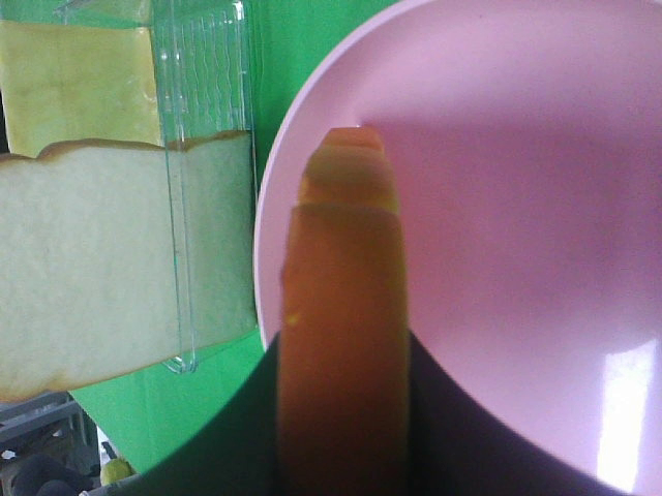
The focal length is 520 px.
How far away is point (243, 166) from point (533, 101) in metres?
0.14

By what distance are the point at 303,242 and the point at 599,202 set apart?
106 mm

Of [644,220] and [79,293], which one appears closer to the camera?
[644,220]

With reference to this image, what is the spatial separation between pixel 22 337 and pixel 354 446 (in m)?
0.17

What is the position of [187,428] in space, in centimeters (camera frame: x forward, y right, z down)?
(37.3, -10.2, 14.3)

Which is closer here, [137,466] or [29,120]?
[29,120]

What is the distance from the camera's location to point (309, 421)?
0.221ft

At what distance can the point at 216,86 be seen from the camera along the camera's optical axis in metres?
0.27

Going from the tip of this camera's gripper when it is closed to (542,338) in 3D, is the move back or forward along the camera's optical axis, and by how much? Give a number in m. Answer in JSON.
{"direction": "forward", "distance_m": 0.042}

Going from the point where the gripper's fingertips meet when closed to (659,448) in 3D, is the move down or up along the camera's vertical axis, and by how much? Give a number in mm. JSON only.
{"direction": "down", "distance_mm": 29}

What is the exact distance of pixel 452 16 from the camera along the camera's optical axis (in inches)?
5.71

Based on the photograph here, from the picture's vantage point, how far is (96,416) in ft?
1.74

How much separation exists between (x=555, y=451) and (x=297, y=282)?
13.7cm

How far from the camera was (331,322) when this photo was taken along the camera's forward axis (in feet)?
0.22

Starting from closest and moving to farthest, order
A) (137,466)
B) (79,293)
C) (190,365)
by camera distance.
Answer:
(79,293) < (190,365) < (137,466)

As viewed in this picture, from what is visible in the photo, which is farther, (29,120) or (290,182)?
(29,120)

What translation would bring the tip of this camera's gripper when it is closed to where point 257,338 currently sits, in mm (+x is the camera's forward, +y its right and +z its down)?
(165, -41, 29)

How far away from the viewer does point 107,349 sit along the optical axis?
219 mm

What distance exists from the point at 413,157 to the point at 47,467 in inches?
124.13

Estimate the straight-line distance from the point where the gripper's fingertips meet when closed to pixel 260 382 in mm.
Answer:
32

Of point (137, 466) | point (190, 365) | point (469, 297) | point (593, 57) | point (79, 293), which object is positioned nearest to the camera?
point (593, 57)

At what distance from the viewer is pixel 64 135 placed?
0.30 metres

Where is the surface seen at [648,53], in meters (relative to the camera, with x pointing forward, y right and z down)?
(0.122, 0.074, -0.041)

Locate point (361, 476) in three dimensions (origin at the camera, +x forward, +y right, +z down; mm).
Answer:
(66, 4, 31)

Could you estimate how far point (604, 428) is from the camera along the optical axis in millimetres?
153

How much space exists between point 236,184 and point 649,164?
0.17 metres

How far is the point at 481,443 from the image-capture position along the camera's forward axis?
7.1 cm
